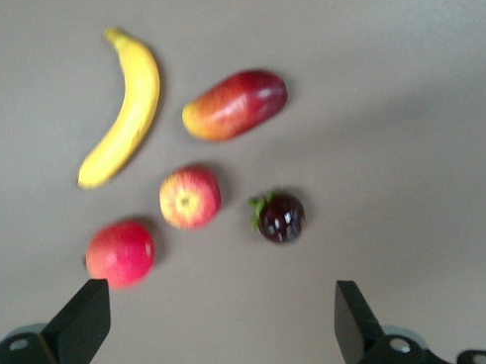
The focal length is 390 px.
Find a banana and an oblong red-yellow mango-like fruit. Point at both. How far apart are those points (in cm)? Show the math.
Banana: pixel (119, 143), depth ~ 44.4 cm
Oblong red-yellow mango-like fruit: pixel (250, 96), depth ~ 41.1 cm
Gap in the image plane ~ 16.0 cm
Depth gap = 44.4 - 41.1 = 3.3 cm
Total distance = sqrt(gap in the image plane**2 + depth gap**2) = sqrt(16.0**2 + 3.3**2) = 16.3 cm
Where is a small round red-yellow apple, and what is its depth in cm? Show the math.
Position in the image: (189, 193)
Edges: (190, 165), (190, 228)
Apparent span = 228 - 165 = 63 px
True span ~ 7.1 cm
Distance = focal length * true span / apparent span = 390 * 7.1 / 63 = 44.0 cm
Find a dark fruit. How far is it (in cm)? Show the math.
Position in the image: (279, 213)
Edges: (252, 221), (304, 212)
Apparent span = sqrt((304 - 252)**2 + (221 - 212)**2) = 53 px
True span ~ 6.3 cm
Distance = focal length * true span / apparent span = 390 * 6.3 / 53 = 46.4 cm
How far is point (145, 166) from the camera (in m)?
0.48
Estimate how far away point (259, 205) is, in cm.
45.7
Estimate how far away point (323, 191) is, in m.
0.49
